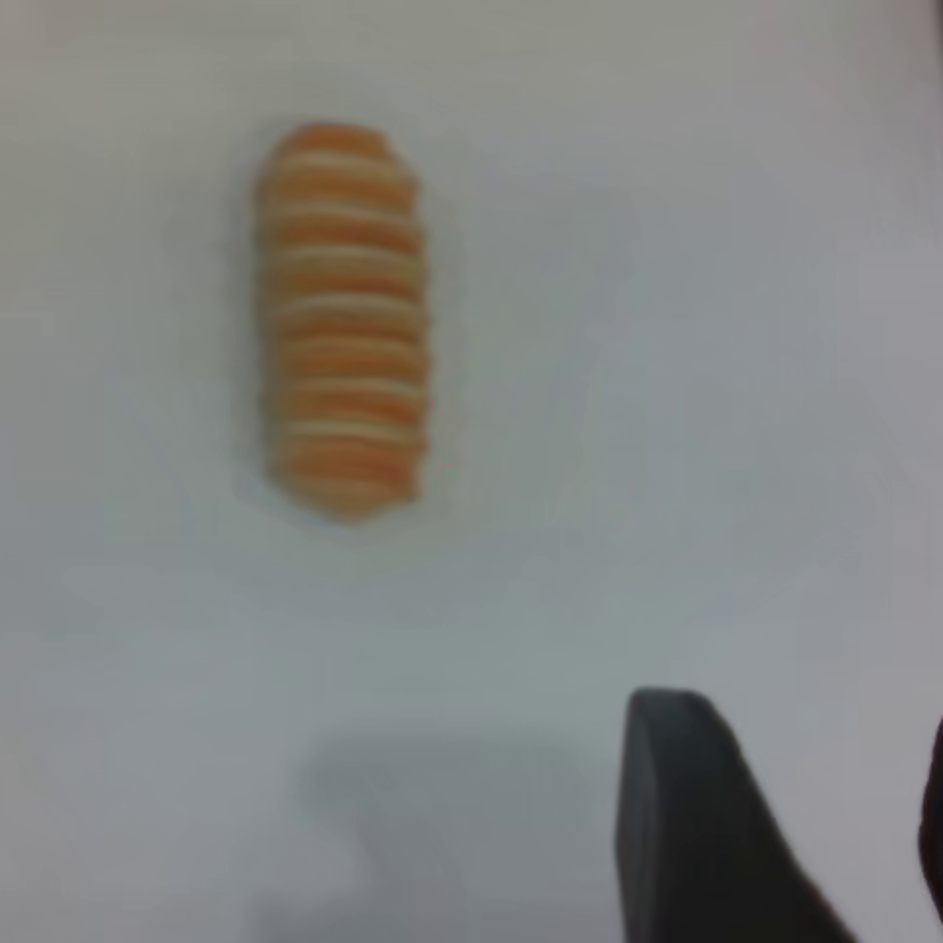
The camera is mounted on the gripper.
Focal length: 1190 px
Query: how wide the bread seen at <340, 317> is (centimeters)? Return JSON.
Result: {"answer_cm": 6}
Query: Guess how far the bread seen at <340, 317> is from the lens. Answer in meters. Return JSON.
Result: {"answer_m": 0.42}
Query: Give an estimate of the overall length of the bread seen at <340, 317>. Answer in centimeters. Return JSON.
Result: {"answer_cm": 15}
